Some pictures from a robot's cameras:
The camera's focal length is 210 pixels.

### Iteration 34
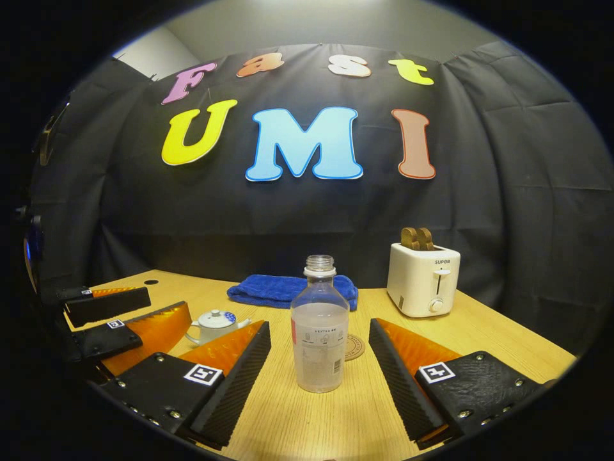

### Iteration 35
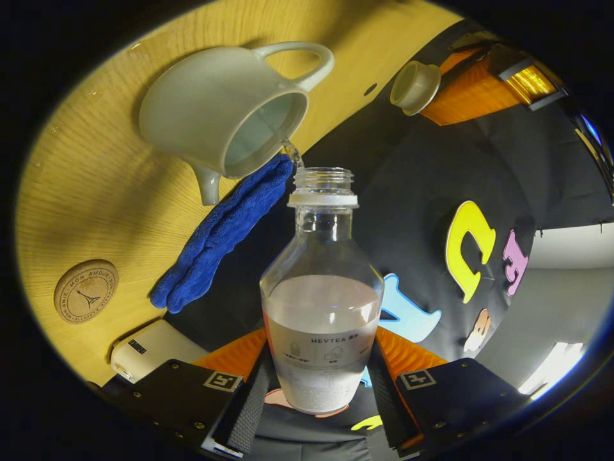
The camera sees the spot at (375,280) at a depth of three inches.
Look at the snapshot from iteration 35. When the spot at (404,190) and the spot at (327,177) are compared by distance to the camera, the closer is the spot at (327,177).
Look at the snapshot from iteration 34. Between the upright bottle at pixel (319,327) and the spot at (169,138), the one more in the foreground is the upright bottle at pixel (319,327).
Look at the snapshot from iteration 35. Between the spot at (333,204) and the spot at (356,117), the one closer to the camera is the spot at (333,204).
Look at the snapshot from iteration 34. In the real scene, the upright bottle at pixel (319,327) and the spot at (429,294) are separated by twelve inches, point to point.
